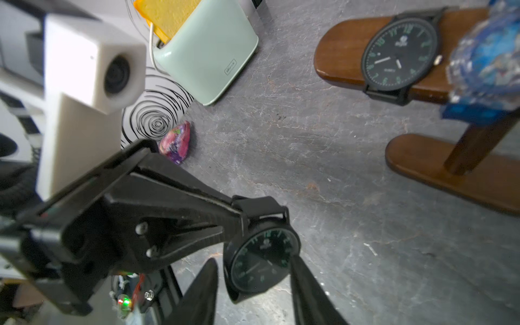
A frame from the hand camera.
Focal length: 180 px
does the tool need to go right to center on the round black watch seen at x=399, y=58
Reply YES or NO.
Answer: YES
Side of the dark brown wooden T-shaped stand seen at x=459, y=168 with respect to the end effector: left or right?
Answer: Right
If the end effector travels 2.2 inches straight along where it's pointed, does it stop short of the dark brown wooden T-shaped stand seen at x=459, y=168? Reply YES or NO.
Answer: YES
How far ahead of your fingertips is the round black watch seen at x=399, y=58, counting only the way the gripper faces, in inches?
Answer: 2.7 inches
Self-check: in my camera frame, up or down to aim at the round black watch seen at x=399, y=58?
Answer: Up
